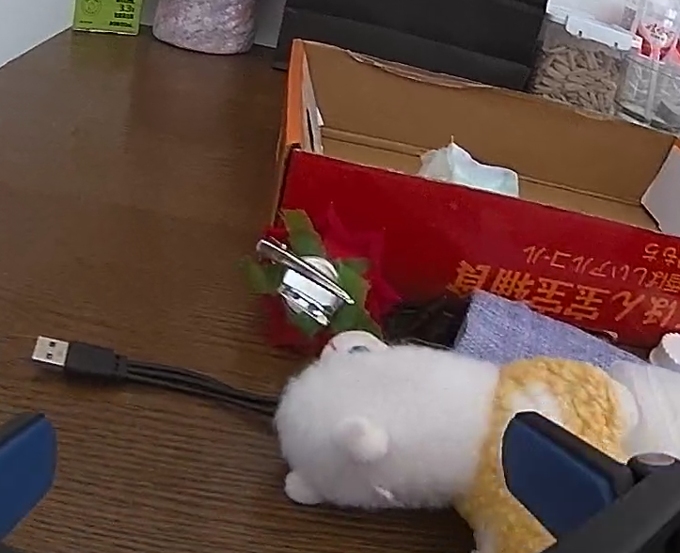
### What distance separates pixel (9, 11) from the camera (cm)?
76.3 cm

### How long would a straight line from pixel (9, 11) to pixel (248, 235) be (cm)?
60.5 cm

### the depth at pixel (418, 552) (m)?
0.225 m

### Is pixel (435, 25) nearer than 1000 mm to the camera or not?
yes

